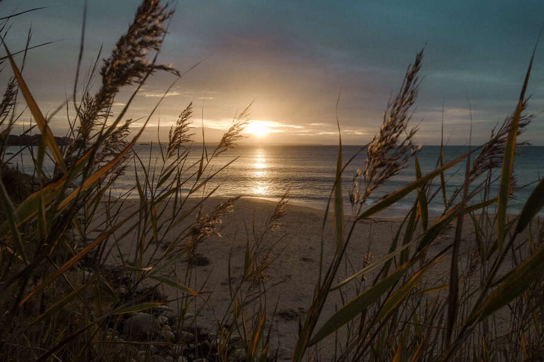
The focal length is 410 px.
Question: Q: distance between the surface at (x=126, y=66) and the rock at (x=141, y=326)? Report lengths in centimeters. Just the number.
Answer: 259.1

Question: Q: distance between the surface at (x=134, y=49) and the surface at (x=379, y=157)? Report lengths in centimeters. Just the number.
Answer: 78.9

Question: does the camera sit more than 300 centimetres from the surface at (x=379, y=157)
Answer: no

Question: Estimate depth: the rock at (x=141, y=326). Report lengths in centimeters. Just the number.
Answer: 316.6

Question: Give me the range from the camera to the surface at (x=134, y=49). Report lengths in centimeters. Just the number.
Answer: 111.6

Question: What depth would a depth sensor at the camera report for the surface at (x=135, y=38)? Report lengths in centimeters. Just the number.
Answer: 111.8

